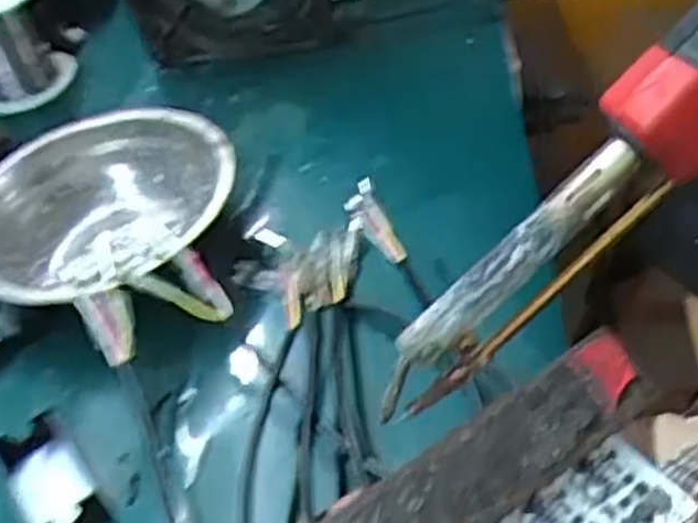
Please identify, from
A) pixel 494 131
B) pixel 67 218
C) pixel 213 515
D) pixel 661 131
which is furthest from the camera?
pixel 494 131

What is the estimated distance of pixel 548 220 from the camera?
22.9cm

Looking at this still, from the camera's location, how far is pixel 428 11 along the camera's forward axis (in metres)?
0.530

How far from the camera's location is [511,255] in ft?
0.759

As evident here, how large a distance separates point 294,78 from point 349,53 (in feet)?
0.130

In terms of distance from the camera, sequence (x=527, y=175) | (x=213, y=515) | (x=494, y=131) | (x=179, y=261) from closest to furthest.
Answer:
(x=213, y=515)
(x=179, y=261)
(x=494, y=131)
(x=527, y=175)

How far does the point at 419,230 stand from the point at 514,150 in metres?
0.106

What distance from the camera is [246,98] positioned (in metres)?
0.552

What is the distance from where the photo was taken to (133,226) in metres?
0.445

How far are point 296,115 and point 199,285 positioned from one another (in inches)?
8.73

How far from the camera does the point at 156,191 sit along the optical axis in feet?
1.481

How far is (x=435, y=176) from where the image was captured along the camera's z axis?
671 millimetres

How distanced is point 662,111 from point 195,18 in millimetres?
397

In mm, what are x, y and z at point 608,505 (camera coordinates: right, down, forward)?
(88, 83, 277)

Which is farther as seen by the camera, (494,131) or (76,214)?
(494,131)

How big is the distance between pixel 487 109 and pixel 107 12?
0.267 metres

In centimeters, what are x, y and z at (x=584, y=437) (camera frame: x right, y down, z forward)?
(7.9, 5.9, 27.5)

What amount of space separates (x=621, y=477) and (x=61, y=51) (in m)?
0.476

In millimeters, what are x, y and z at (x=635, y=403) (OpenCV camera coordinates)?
(98, 49, 281)

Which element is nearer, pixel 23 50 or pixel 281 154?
pixel 281 154

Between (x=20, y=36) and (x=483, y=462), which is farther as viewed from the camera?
(x=20, y=36)

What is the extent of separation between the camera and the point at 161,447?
348 millimetres

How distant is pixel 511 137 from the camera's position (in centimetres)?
65.8
